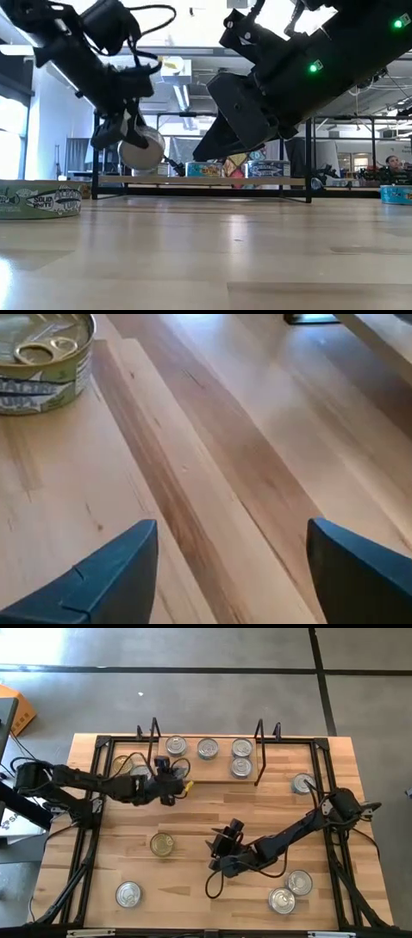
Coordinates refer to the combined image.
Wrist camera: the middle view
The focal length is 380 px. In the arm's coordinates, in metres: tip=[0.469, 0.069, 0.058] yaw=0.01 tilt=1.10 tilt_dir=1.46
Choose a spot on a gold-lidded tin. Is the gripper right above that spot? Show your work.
Gold-lidded tin: at (6, 337)
Spot straight below the gripper: (189, 618)
Offset right in the image ≈ -0.106 m
Offset up in the image ≈ 0.121 m
Image right, in the arm's axes = (cos(yaw), sin(yaw)) = (cos(0.01), sin(0.01)) = (1.000, 0.010)
Image up, in the arm's axes = (-sin(yaw), cos(yaw)) = (-0.010, 1.000)
Move = offset right × image right + offset up × image up = -0.106 × (1.000, 0.010) + 0.121 × (-0.010, 1.000) = (-0.107, 0.120) m
Target = tip + move = (0.469, 0.069) + (-0.107, 0.120) = (0.362, 0.189) m
Distance to move = √((-0.107)² + 0.120²) = 0.161 m
Lined up (within 0.02 m)? 0.161 ≥ 0.02, so no
